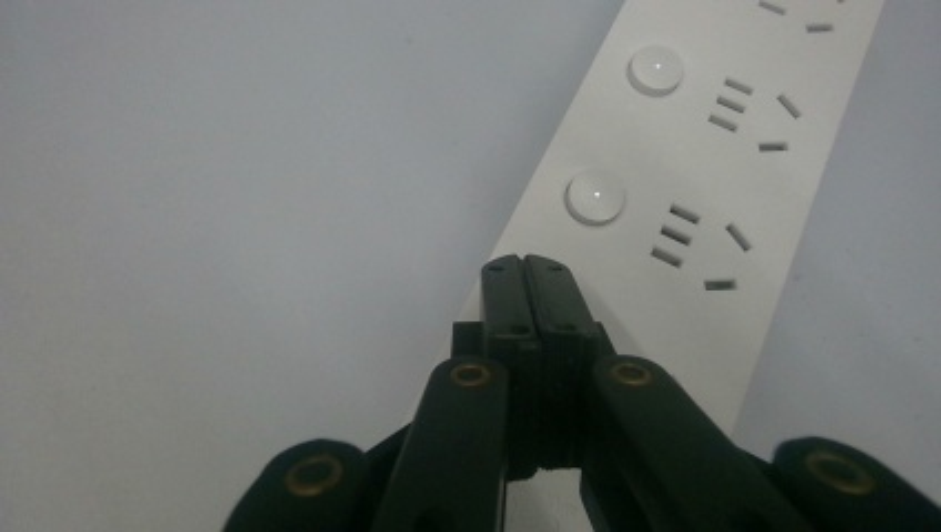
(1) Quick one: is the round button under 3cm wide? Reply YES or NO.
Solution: YES.
